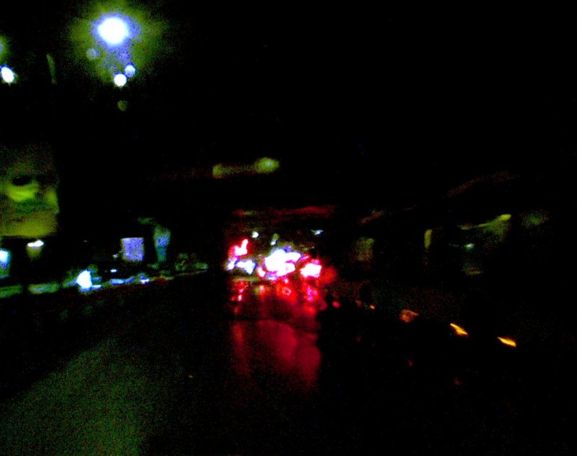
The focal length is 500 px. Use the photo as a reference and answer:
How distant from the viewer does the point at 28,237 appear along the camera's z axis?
14165 mm

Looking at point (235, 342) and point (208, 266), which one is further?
point (208, 266)

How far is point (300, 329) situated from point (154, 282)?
1734cm

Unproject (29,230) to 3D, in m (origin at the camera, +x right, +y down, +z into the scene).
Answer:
(-7.88, 0.01, 14.20)

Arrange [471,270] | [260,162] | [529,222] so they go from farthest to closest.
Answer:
1. [260,162]
2. [471,270]
3. [529,222]

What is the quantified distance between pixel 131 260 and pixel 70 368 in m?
22.2

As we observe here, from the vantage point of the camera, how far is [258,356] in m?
8.87

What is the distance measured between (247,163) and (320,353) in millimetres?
22835

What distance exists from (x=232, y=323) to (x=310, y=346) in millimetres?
4184

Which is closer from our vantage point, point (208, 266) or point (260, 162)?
point (260, 162)

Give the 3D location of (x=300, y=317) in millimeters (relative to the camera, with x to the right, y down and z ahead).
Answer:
(289, 2707, 15737)

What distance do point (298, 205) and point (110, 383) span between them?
87.7 feet

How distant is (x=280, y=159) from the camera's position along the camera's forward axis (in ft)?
101

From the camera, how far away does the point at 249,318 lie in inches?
602

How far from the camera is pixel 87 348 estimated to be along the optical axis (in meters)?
9.00

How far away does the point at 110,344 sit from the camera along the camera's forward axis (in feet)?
31.6

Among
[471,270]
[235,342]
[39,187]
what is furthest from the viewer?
[39,187]

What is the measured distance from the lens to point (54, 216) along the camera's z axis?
14.3m

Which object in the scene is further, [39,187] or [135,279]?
[135,279]

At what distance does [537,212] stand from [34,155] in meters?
12.9

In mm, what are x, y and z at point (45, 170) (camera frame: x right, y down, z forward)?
(-7365, -1817, 14334)

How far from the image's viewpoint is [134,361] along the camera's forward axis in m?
8.00

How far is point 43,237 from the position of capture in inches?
561
